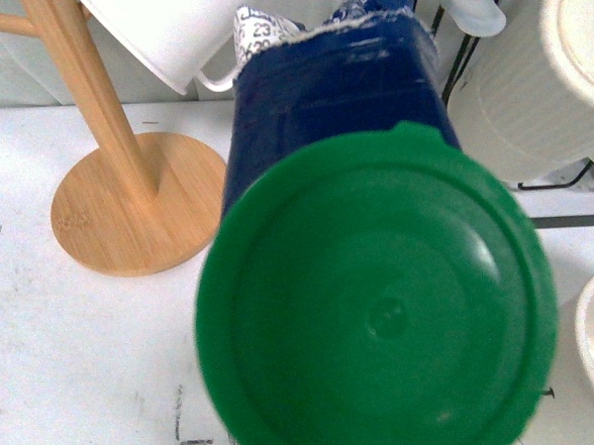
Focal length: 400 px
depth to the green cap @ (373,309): 2.4 inches
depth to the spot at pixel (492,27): 5.9 inches
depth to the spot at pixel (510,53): 6.8 inches
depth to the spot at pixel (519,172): 8.7 inches
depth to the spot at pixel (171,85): 7.9 inches
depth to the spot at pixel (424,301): 2.4 inches
